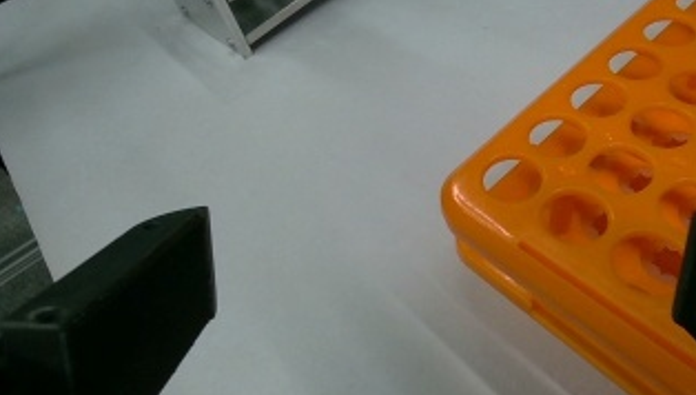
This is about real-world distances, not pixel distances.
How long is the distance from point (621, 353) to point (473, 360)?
0.06 m

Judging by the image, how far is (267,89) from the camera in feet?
0.96

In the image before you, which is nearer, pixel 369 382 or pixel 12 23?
pixel 369 382

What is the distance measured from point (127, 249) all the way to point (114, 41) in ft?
1.18

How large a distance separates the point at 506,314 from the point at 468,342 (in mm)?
17

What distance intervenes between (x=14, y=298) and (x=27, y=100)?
3.563 feet

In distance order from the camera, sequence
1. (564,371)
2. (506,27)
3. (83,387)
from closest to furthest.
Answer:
(83,387), (564,371), (506,27)

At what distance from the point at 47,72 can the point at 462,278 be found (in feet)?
1.15

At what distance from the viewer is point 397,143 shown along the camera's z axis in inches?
9.26

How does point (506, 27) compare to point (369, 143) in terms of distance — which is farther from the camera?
point (506, 27)

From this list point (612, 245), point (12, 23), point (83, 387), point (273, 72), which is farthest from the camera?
point (12, 23)

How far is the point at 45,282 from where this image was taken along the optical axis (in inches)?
48.66

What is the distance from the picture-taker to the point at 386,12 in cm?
31.0

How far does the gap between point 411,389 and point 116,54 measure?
326 mm

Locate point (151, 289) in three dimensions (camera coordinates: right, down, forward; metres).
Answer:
(-0.028, 0.013, 0.074)

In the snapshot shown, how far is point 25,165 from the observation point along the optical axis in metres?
0.31

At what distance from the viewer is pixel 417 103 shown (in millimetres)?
249

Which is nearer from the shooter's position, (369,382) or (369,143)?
(369,382)

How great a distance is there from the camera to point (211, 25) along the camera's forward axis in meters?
0.33

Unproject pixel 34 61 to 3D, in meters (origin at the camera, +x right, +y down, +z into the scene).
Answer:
(-0.241, -0.106, 0.391)

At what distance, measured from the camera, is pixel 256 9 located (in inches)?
12.33

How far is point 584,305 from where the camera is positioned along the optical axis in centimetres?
11.8

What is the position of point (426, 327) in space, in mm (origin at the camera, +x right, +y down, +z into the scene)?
(29, 47, 174)
